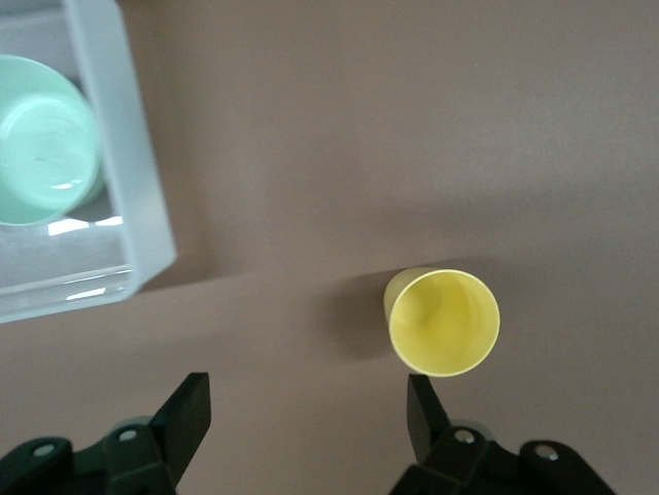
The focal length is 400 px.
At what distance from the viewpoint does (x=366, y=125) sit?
338 mm

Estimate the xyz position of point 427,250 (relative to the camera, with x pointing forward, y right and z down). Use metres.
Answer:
(0.351, 0.083, -0.002)

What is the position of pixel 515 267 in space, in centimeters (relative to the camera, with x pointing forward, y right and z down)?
(35.6, 16.4, 1.4)

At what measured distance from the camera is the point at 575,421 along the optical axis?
37.4cm

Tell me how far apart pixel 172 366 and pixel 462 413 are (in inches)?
10.51

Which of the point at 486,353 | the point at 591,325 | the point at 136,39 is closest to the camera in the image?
the point at 486,353

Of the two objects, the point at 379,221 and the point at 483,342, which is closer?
the point at 483,342

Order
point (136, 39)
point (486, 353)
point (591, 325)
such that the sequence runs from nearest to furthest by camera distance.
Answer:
point (486, 353), point (136, 39), point (591, 325)

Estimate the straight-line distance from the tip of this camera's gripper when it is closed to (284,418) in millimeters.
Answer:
217

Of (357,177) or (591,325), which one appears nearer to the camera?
(357,177)

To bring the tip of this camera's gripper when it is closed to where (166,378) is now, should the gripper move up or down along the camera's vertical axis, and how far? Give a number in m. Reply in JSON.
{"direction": "down", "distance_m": 0.050}

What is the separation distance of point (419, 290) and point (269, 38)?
24.6 cm

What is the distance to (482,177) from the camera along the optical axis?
34.7 centimetres

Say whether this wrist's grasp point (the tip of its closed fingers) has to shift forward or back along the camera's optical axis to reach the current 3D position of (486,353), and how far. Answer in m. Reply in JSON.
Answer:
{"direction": "forward", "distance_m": 0.111}

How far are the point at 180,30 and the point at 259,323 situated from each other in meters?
0.252

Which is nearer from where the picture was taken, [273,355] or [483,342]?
[483,342]

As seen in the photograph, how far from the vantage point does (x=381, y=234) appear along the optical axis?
1.139 ft

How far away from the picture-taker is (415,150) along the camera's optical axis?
0.341m

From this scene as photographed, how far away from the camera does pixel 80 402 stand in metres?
0.350

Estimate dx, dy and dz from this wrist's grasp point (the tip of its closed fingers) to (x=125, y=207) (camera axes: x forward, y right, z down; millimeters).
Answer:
(85, -120, -90)

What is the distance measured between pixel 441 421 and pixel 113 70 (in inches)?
11.82

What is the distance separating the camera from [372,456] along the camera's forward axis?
1.206 feet

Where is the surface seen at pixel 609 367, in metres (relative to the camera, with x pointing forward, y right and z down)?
(0.370, 0.259, 0.108)

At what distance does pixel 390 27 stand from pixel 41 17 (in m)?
0.281

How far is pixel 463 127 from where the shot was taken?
1.120ft

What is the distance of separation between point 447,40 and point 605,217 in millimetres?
210

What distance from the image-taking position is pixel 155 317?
1.134 feet
